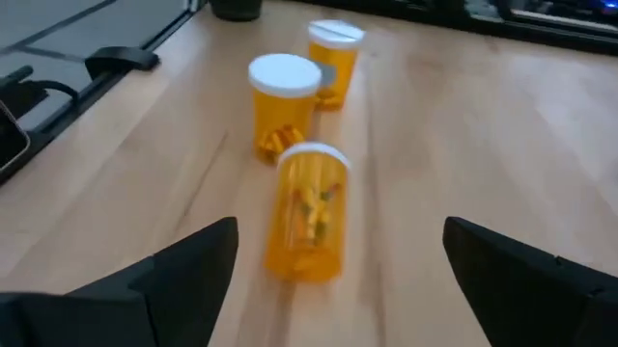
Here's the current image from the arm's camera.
[request] Camera-to-surface at (x=235, y=181) range? Use cm. Digits only.
[reply] 21.1
[request] Let me know the depth of the surface at (x=592, y=32). Use cm. Digits only.
[reply] 51.8
[request] Give the depth of the surface at (x=317, y=219) relative to the camera. Use cm. Digits only.
[reply] 15.8
[request] In this picture, how far from the camera is the surface at (x=95, y=216)? Use cm. Digits only.
[reply] 18.0
[request] Under 10 cm from the camera, the surface at (x=386, y=217)? True or false?
[reply] false
